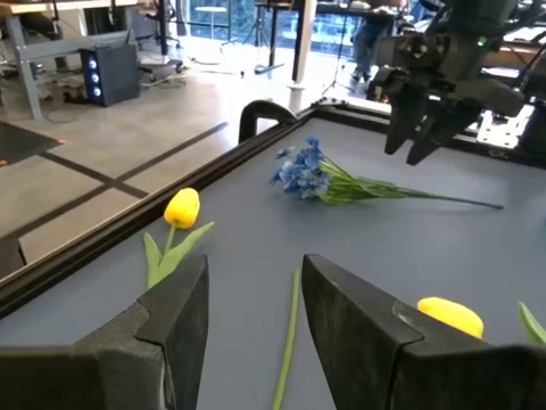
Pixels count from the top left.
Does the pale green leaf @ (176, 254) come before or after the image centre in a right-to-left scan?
After
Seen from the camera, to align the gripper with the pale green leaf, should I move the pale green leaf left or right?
Right
